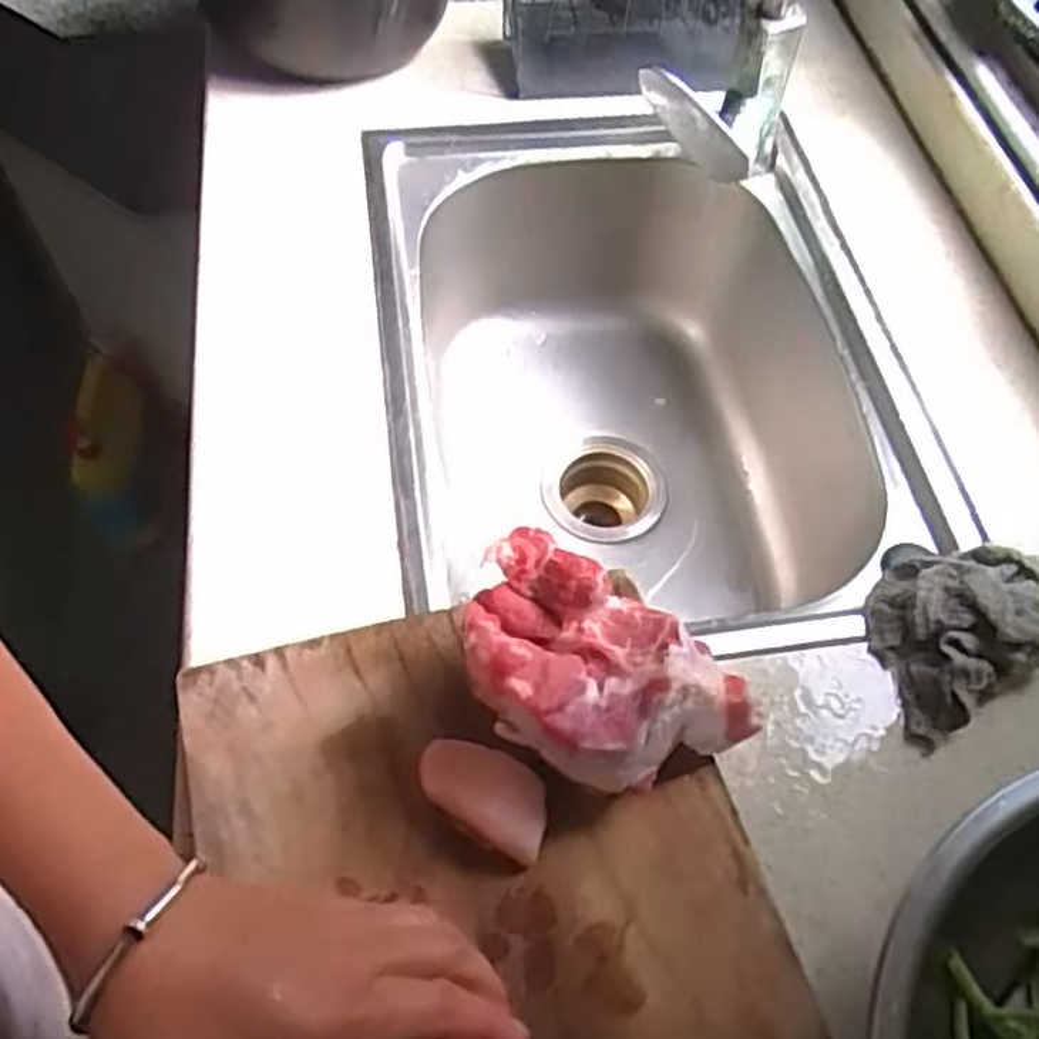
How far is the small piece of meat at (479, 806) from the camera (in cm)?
41.8
